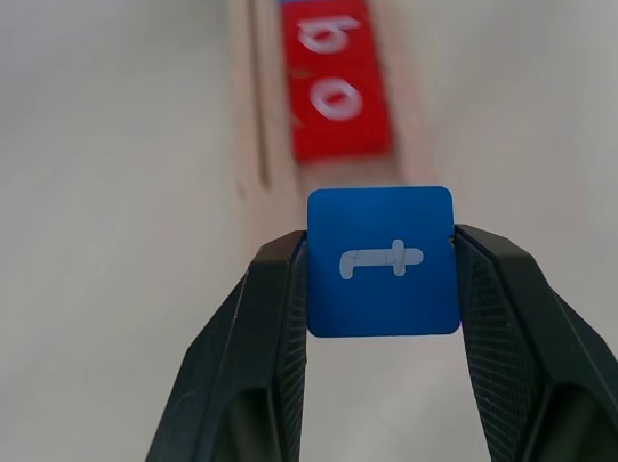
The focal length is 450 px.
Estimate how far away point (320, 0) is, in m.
0.152
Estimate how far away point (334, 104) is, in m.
0.138
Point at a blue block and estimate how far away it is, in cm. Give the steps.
Pixel: (383, 280)
Endpoints: (381, 189), (384, 335)
Apparent size = sqrt((384 - 381)^2 + (335 - 189)^2) = 146 px
Physical size: about 3.1 cm
Depth = focal length * physical size / apparent size = 450 * 3.1 / 146 = 9.6 cm
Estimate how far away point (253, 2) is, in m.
0.154
